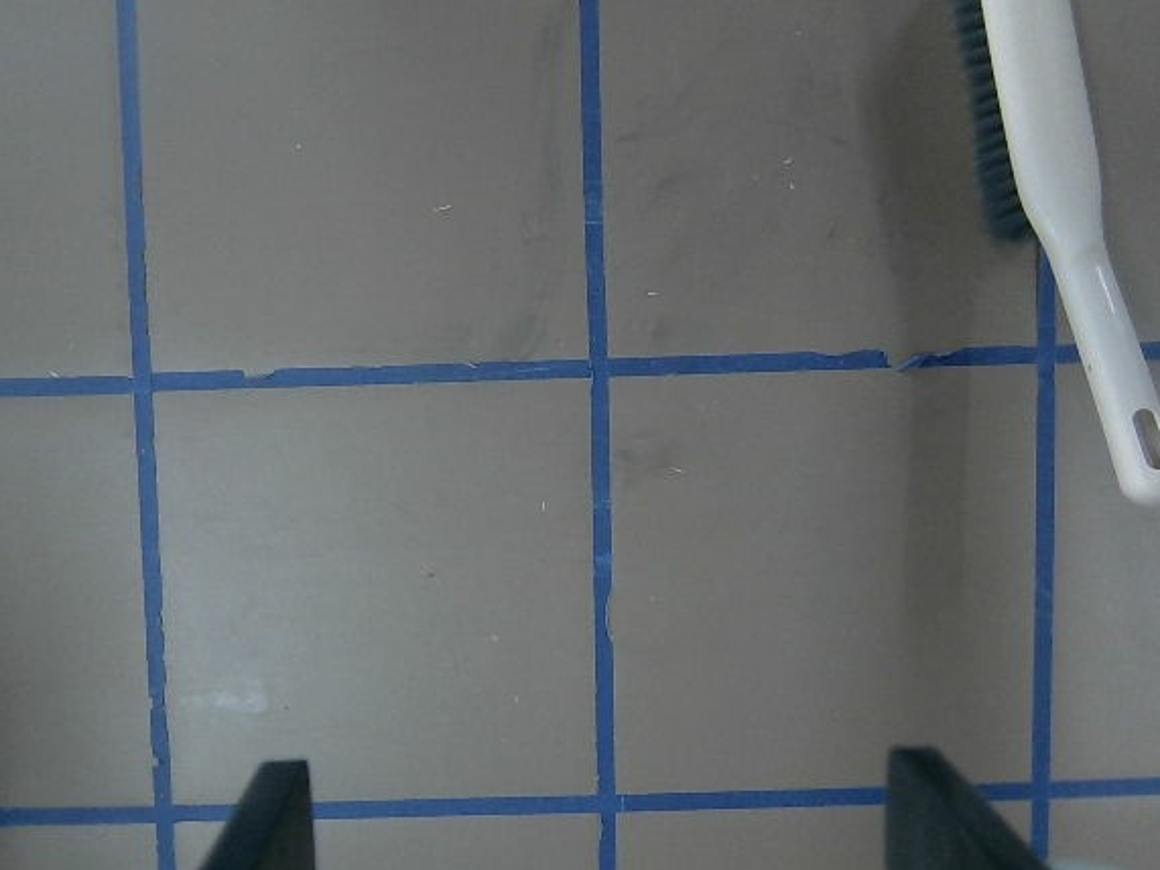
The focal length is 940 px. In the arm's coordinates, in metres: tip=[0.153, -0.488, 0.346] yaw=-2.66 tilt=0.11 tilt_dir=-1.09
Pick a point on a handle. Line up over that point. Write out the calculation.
Handle: at (1124, 393)
Going straight down, the gripper lands at: (551, 544)
Error right in the picture ≈ 0.255 m
Error up in the picture ≈ 0.071 m
Picture right, in the arm's axes = (cos(yaw), sin(yaw)) = (cos(-2.66), sin(-2.66)) = (-0.886, -0.463)
Picture up, in the arm's axes = (-sin(yaw), cos(yaw)) = (0.463, -0.886)
Move = error right · picture right + error up · picture up = 0.255 · (-0.886, -0.463) + 0.071 · (0.463, -0.886) = (-0.193, -0.181) m
Target = tip + move = (0.153, -0.488) + (-0.193, -0.181) = (-0.040, -0.669) m
Distance to move = √((-0.193)² + (-0.181)²) = 0.265 m
Lined up before the move (within 0.02 m)? 0.265 ≥ 0.02, so no
